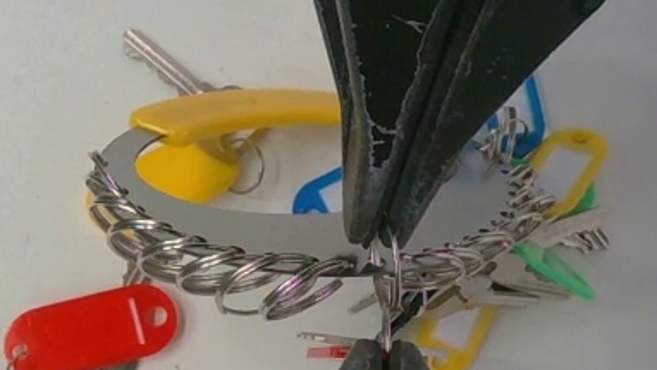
Q1. Which way should the camera turn, left or right, for the yellow tag seen at (566, 160) to still be visible after whatever is at the centre of the current view has left the frame? Return JSON.
A1. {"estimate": "right"}

Q2. If the wrist camera were aimed at the yellow tag seen at (566, 160), which way should it pan to aim at the red-tagged key seen at (100, 331), left or right? Return JSON.
A2. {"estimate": "left"}

